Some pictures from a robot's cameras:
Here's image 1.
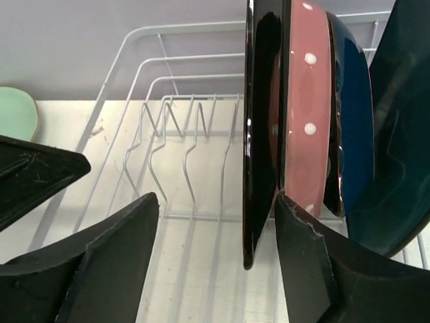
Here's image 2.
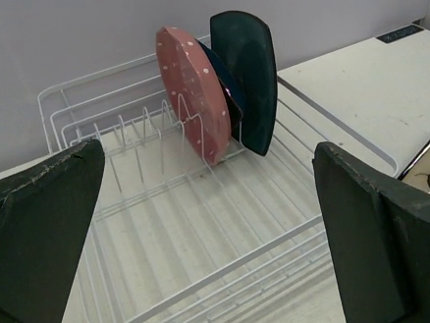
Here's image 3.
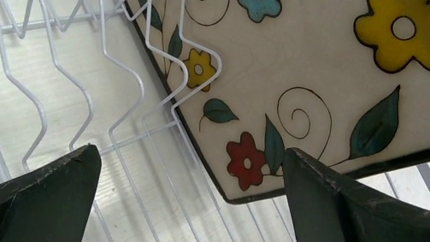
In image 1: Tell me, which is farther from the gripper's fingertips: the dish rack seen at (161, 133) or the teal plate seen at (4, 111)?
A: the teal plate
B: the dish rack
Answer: A: the teal plate
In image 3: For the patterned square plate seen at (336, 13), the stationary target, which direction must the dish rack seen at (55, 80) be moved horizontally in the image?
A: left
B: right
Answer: B: right
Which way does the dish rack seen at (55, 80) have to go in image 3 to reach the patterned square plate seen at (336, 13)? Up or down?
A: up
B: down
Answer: A: up
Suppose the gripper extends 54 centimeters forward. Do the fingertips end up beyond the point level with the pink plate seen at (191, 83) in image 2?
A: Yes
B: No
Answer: A: Yes
